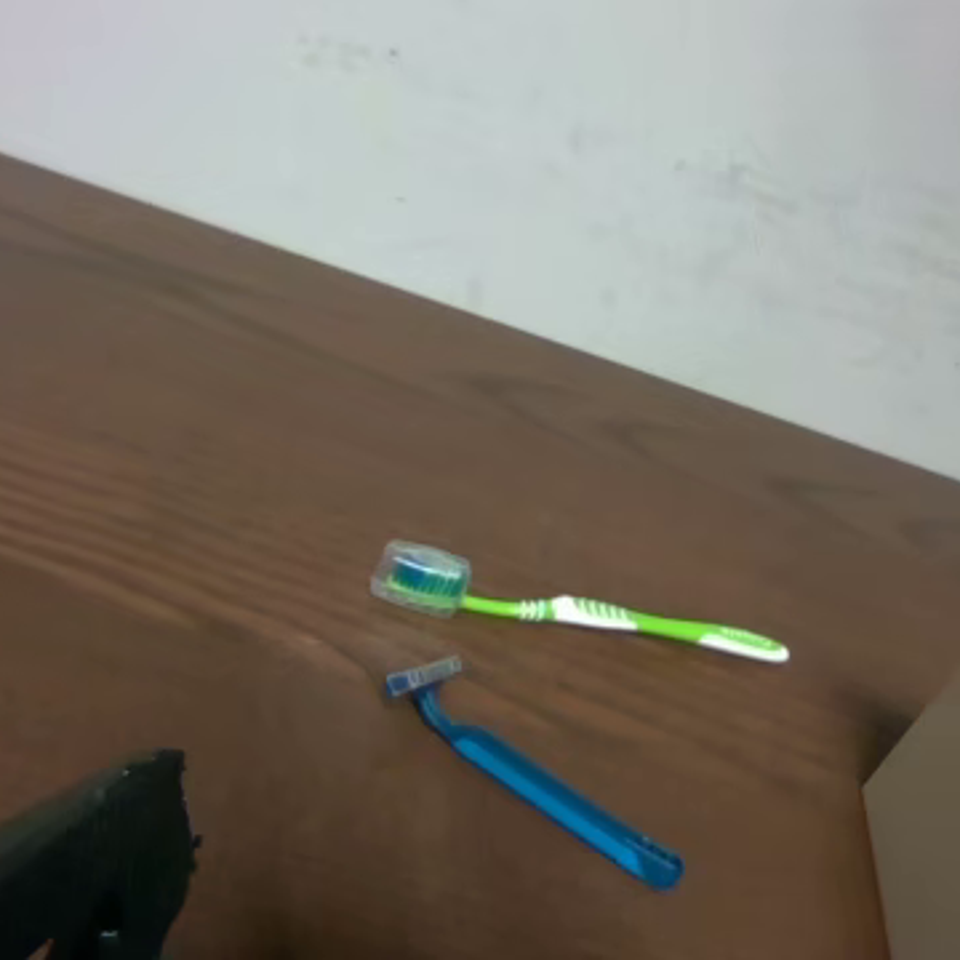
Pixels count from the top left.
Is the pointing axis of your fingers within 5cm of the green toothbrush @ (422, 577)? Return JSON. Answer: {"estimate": false}
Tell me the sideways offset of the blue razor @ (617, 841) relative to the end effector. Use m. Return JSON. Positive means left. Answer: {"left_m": -0.011}
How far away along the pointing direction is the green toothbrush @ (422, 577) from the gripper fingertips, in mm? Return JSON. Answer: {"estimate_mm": 219}
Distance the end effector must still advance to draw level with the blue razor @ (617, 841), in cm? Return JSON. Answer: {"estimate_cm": 13.1}
